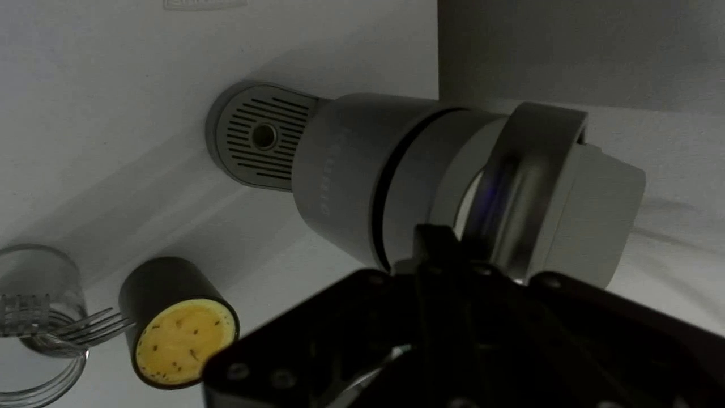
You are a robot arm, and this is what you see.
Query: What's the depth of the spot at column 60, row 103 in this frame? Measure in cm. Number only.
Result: 34.7
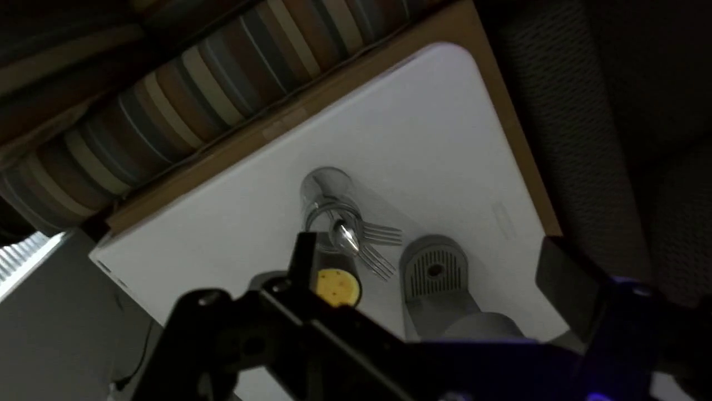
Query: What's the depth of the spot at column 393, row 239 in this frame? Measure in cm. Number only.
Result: 46.7
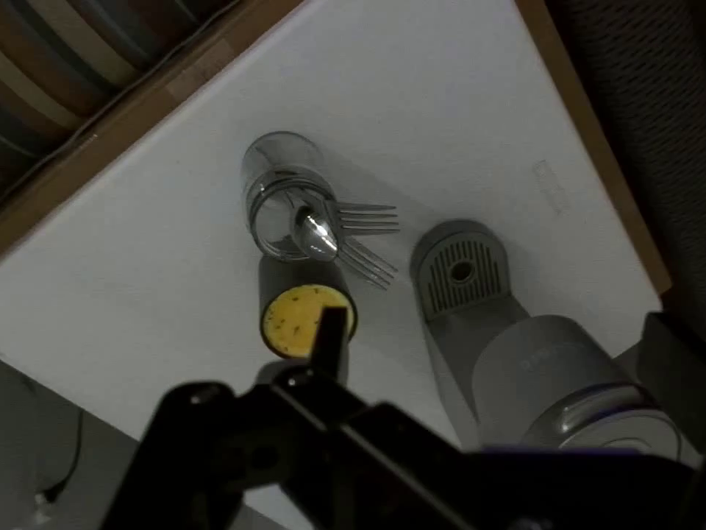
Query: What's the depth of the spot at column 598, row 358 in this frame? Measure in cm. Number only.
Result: 39.2
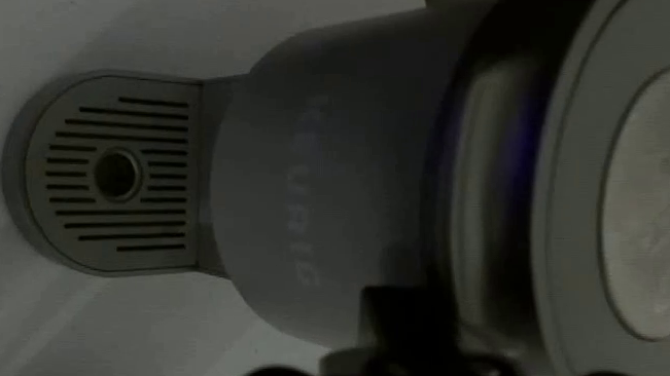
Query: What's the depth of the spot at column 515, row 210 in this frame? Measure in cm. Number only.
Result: 16.7
